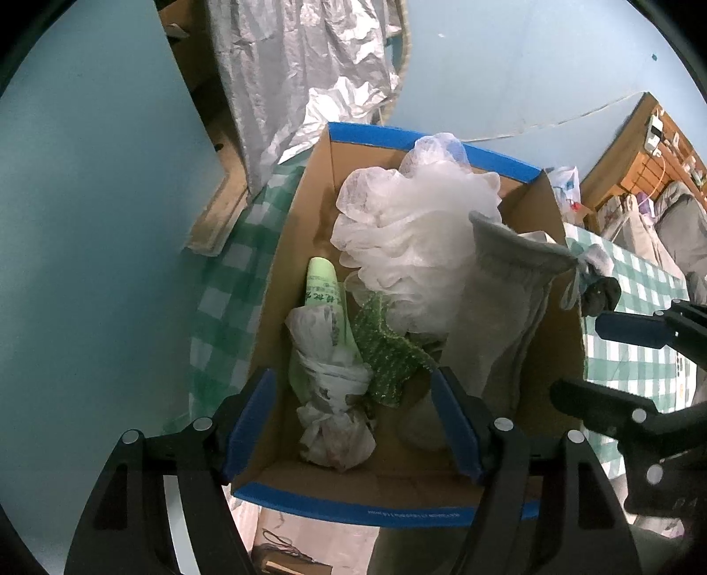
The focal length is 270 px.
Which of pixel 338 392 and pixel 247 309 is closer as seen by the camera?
pixel 338 392

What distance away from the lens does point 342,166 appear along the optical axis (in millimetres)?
261

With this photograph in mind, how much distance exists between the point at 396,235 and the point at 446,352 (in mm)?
87

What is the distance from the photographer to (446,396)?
9.4cm

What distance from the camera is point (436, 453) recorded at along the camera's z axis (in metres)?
0.22

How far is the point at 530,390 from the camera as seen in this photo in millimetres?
194

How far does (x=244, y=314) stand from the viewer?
269 millimetres

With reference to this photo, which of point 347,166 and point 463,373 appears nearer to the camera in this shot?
point 463,373

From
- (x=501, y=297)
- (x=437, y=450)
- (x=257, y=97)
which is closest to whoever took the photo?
(x=501, y=297)

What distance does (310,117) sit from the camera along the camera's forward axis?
1.214 ft

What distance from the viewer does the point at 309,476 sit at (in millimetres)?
180

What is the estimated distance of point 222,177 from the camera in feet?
0.93

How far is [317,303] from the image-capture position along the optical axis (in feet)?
0.74

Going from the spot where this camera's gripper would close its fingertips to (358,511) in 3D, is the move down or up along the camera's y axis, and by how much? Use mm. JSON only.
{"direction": "down", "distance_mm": 94}

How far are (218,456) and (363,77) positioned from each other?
0.53m

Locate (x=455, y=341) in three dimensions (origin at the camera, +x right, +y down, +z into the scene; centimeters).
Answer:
(6.7, 2.8, 16.3)

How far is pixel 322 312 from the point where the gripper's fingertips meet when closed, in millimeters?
70

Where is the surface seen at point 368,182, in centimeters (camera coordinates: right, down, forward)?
(1.3, -8.9, 19.4)

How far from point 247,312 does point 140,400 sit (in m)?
0.16

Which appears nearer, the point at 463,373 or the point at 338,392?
the point at 463,373

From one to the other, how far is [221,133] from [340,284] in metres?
0.32

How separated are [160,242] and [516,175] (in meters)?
0.36

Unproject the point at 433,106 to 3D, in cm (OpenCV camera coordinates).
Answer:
(37.9, -88.3, 98.3)

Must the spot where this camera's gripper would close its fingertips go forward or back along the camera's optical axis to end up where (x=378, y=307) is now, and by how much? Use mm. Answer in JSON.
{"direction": "forward", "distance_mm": 71}

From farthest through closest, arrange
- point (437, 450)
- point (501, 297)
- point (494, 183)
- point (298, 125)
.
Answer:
point (298, 125) > point (437, 450) > point (494, 183) > point (501, 297)

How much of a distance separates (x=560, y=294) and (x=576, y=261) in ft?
0.23

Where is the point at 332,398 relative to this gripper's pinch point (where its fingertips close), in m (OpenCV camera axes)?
(-0.014, 0.042, 0.067)
